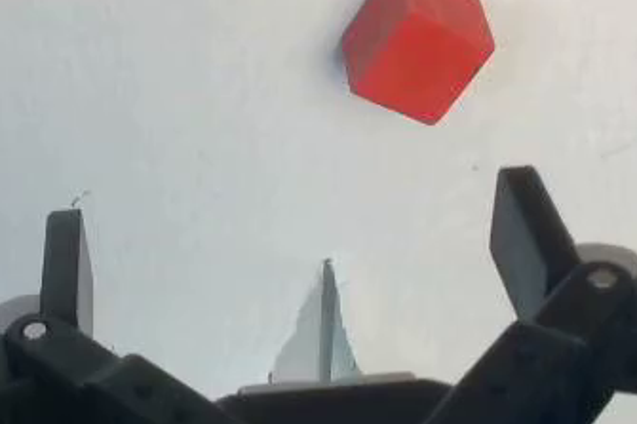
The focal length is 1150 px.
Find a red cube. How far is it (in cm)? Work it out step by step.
Position in the image: (417, 42)
Endpoints: (362, 10), (471, 79)
Size in pixels = sqrt((471 - 362)**2 + (79 - 10)**2) = 129 px
Real size ~ 6.4 cm
Depth = focal length * real size / size in pixels = 1150 * 6.4 / 129 = 57.1 cm
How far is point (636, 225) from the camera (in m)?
0.68
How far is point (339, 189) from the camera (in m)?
0.66
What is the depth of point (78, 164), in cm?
65.6
